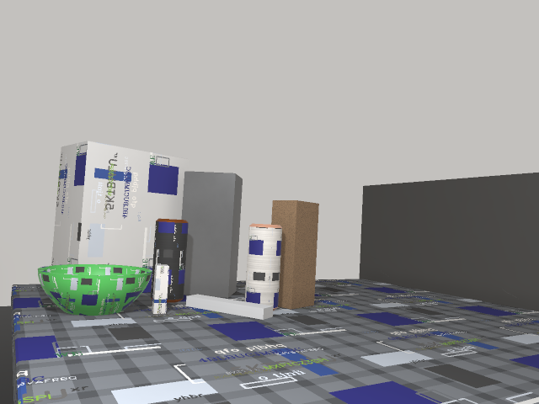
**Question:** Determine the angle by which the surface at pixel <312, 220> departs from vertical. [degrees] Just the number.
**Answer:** 0

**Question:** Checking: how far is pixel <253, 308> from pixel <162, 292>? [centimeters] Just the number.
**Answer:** 13.1

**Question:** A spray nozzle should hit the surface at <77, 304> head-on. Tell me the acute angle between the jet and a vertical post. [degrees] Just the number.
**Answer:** 49

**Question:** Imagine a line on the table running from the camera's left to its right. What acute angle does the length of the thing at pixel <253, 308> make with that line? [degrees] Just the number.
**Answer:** 30

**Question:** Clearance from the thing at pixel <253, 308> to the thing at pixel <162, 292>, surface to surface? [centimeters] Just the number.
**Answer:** 5.5

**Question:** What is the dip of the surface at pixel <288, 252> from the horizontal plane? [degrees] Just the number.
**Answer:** 90

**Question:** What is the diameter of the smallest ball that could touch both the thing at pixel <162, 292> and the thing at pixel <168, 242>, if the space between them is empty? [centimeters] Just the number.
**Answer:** 6.8

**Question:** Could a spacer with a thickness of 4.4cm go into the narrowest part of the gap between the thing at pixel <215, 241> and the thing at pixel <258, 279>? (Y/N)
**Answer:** Y.

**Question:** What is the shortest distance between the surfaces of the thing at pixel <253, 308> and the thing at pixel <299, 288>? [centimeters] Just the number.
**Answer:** 7.2

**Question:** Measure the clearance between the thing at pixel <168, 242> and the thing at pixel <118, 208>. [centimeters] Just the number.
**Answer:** 5.5

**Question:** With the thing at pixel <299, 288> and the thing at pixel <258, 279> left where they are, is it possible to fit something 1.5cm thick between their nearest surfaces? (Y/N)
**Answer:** N.

